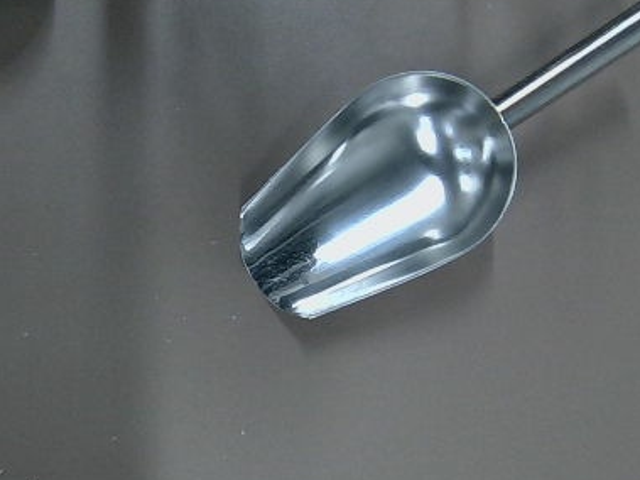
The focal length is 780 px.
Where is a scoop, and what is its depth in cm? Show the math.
Pixel: (401, 186)
Opposite edges: (264, 293), (573, 45)
Span in the image = √((573 − 264)² + (293 − 45)²) = 396 px
Physical span ≈ 20.3 cm
Depth = focal length × physical span / span in the image = 780 × 20.3 / 396 = 40.0 cm
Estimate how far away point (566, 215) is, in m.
0.431
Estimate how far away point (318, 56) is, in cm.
43.7
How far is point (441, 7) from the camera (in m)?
0.438
